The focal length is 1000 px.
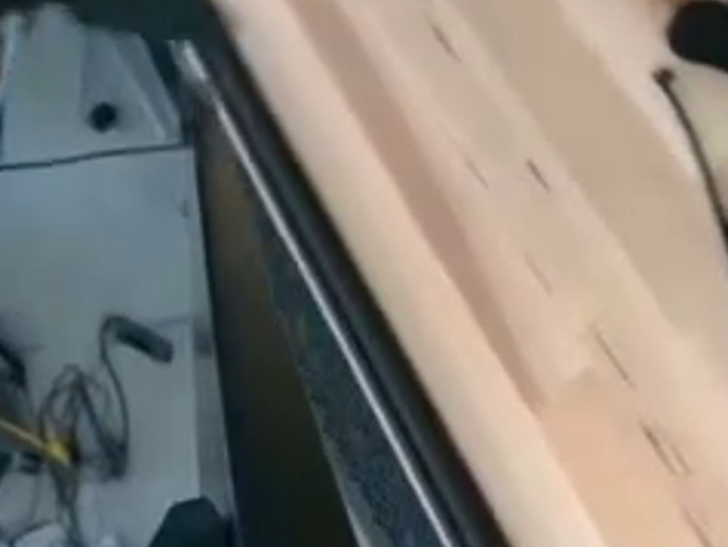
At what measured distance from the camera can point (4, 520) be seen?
293.6 cm

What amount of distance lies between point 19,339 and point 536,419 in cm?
254.5

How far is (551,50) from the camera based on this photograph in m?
0.500

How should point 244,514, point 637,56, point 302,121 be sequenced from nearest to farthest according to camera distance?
point 244,514 < point 637,56 < point 302,121

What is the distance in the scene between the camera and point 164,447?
7.550ft

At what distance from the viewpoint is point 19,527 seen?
2.854m

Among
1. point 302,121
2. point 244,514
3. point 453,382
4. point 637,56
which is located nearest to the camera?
point 244,514

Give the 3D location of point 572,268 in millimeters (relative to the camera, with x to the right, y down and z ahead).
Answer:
(94, -1, 496)

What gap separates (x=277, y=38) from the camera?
64.1cm

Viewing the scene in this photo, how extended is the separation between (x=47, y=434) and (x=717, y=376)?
2.526 meters

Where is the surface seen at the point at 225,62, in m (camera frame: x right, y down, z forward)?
(-0.093, -0.137, 0.667)

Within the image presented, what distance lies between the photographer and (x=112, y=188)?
7.854 ft

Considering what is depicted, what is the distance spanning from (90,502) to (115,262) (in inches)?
27.03

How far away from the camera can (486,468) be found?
0.539 metres

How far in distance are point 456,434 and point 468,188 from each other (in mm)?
130

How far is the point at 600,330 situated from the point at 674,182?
0.073 metres

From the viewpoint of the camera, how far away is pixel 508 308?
1.724 ft

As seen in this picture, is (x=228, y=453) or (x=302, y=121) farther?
(x=302, y=121)

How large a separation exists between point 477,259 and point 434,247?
0.029 meters

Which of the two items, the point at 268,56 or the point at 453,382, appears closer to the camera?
the point at 453,382

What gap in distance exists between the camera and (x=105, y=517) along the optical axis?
8.281ft

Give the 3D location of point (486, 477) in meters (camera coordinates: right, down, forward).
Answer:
(0.063, 0.108, 0.540)

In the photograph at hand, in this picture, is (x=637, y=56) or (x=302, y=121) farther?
(x=302, y=121)
